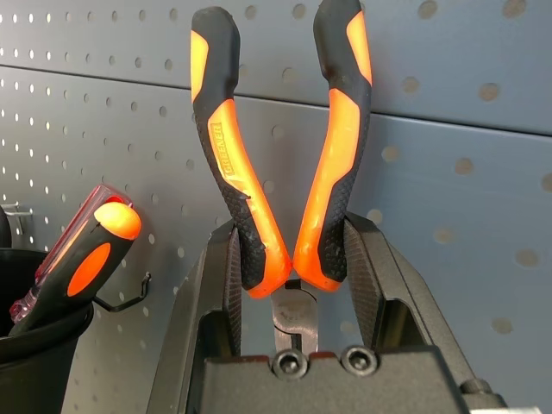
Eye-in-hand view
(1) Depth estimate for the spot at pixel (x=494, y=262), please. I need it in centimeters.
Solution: ~12.2 centimeters
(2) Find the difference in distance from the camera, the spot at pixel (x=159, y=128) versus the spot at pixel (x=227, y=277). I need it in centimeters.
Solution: ~12.2 centimeters
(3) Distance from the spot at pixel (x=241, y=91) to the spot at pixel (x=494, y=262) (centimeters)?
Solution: ~13.4 centimeters
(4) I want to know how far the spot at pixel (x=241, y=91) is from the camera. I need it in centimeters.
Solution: ~17.2 centimeters
